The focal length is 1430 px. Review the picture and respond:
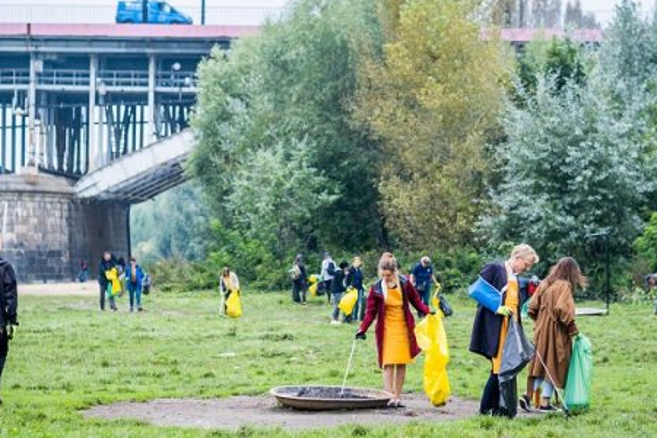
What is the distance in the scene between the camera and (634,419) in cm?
1427

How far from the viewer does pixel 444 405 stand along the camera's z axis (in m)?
15.7

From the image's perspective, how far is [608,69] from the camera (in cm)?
5235

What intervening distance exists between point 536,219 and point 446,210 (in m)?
4.71

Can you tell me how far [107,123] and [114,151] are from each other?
6.99 ft

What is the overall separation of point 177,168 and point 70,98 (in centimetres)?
706

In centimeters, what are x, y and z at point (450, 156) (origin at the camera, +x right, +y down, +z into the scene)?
(389, -198, 4566)

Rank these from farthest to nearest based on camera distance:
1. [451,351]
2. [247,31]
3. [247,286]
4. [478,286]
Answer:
[247,31], [247,286], [451,351], [478,286]

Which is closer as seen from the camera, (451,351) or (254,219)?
(451,351)

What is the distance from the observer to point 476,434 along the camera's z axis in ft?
42.5

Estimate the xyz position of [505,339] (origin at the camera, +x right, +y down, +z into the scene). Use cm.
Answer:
(181, 123, 1465)

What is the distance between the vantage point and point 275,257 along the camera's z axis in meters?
51.7

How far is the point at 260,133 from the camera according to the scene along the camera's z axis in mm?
53541

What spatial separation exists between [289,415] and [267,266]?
3616 centimetres

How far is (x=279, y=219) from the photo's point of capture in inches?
2033

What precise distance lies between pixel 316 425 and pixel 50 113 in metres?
57.2

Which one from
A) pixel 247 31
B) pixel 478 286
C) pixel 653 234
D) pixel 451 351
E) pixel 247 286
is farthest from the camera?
pixel 247 31

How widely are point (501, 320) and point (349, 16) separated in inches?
1494

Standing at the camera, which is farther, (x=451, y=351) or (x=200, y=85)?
(x=200, y=85)

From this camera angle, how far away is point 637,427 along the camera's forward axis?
45.0 ft

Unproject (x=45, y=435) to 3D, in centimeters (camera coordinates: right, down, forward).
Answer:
(-236, 181, 1212)

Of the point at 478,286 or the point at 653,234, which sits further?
the point at 653,234

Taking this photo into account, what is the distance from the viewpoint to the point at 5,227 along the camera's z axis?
6513 cm
